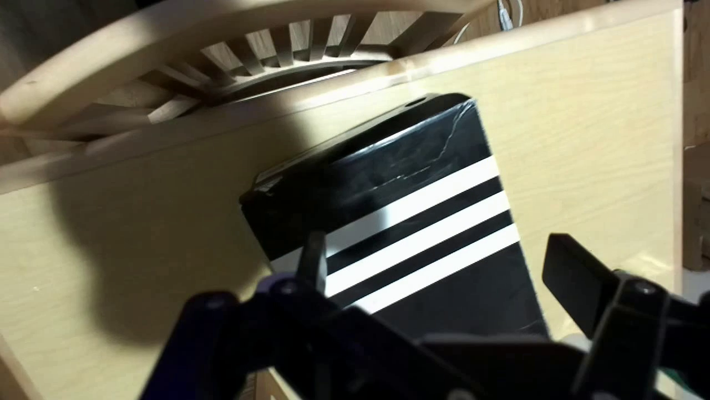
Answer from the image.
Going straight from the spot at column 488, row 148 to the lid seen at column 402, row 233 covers 11.0 cm.
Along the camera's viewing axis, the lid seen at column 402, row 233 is 38.2 cm out.
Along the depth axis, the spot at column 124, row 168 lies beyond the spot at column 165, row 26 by 12.6 cm.
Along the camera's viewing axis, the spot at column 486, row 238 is 40.2 cm out.
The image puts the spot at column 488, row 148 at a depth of 37.2 cm.
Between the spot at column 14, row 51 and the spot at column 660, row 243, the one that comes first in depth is the spot at column 660, row 243.
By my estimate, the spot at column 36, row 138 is 37.9 cm from the camera.
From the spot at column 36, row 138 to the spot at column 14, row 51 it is 96.0 cm.
